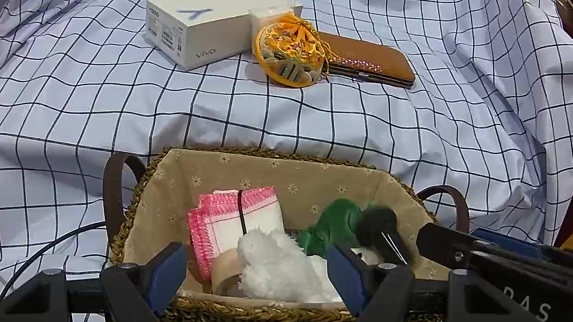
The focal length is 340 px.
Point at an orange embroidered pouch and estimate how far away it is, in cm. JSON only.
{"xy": [291, 52], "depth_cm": 33.1}
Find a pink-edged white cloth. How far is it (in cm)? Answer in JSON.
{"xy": [242, 219], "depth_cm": 27.8}
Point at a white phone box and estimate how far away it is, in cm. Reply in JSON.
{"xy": [205, 22], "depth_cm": 32.8}
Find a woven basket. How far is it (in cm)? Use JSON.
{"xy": [145, 181], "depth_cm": 25.2}
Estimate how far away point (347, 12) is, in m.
0.546
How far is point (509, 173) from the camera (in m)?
0.342
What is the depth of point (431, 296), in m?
0.086
